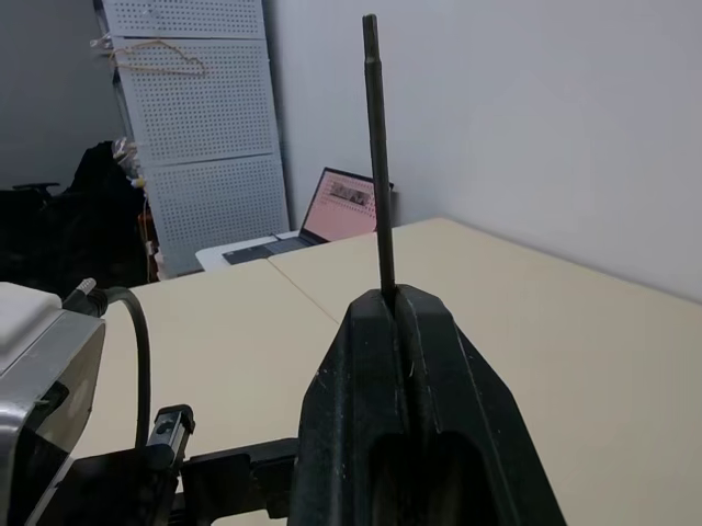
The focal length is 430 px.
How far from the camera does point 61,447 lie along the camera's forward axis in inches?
4.23

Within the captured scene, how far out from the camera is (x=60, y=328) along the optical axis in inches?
3.95

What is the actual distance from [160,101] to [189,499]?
47.85 inches

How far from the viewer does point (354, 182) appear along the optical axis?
102.2 cm

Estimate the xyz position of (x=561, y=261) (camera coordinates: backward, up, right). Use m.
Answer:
(-0.648, 0.004, 0.328)

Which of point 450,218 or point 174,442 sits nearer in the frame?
point 174,442

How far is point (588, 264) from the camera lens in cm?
63.4

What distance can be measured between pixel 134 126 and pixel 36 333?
47.68 inches

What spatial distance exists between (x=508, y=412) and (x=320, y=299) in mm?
516

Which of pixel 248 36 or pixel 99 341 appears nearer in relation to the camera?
pixel 99 341

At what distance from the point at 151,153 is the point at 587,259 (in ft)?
3.545

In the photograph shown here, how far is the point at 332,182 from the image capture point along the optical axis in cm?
109.5

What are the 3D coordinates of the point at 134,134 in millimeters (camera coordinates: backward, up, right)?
(-1138, 348, -561)

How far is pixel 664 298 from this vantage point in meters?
0.527

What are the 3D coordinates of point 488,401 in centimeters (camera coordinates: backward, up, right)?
(-6.3, -2.0, 2.1)

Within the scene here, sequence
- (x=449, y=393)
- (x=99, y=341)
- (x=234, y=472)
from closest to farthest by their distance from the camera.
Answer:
1. (x=449, y=393)
2. (x=99, y=341)
3. (x=234, y=472)

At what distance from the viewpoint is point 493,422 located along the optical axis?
60 mm

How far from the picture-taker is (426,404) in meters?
0.063

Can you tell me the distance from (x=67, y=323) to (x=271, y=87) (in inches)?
52.69

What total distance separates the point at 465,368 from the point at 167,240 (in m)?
1.285

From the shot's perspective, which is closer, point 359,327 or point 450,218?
point 359,327

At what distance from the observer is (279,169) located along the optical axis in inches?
54.07

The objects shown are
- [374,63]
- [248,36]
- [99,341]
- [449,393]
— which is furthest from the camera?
[248,36]
